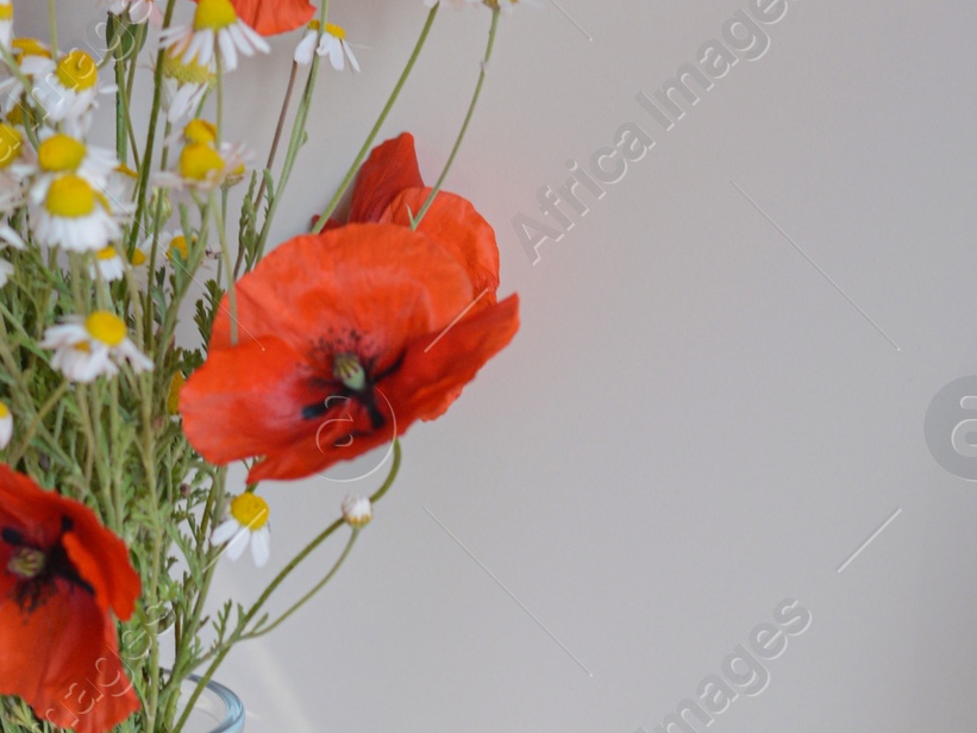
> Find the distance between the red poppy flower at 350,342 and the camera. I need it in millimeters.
It's about 833 mm away.
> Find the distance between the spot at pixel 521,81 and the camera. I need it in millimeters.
It's about 941 mm away.
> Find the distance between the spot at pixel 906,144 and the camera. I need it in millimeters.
It's about 910 mm away.
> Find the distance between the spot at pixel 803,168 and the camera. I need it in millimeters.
It's about 920 mm away.
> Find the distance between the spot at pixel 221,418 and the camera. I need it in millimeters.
It's about 820 mm away.
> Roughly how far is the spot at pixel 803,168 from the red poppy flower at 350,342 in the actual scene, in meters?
Somewhere around 0.158 m.
